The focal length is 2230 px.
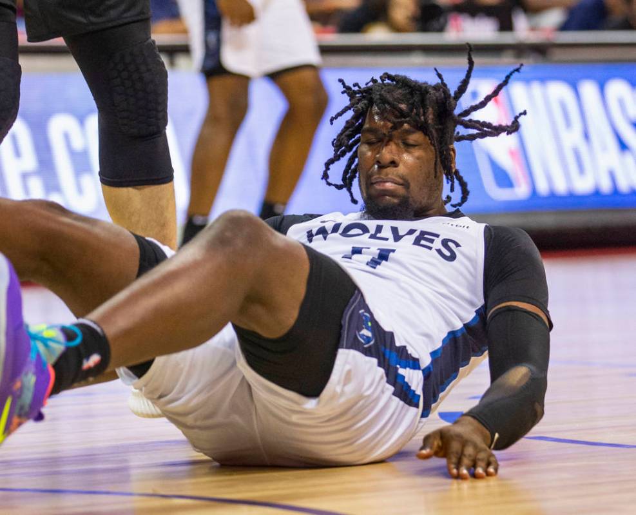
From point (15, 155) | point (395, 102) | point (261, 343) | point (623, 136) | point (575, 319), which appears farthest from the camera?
point (623, 136)

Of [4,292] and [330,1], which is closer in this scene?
[4,292]

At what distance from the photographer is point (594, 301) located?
9.28m

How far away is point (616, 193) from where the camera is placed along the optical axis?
14055 mm

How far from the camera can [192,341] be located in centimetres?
326

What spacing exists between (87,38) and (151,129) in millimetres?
258

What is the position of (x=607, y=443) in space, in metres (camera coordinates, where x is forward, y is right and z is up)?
(4.05, 0.53, -0.34)

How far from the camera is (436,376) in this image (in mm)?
3949

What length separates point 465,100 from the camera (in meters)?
13.1

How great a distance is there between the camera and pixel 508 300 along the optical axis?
3.91m

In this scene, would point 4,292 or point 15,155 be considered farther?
point 15,155

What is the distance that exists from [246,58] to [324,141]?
130 inches

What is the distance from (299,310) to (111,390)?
281cm

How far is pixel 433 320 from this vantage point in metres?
4.02

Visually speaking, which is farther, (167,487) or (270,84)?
(270,84)

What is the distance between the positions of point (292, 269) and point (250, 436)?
1.60 feet

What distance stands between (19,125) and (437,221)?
7.39 metres

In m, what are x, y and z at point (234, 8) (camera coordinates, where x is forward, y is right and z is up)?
(9.10, -0.34, 1.02)

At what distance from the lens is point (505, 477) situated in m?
3.50

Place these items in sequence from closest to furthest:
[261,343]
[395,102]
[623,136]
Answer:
[261,343], [395,102], [623,136]

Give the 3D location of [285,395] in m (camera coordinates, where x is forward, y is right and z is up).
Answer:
(3.54, -0.05, -0.22)

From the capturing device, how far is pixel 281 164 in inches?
390

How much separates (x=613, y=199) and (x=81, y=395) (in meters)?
8.51
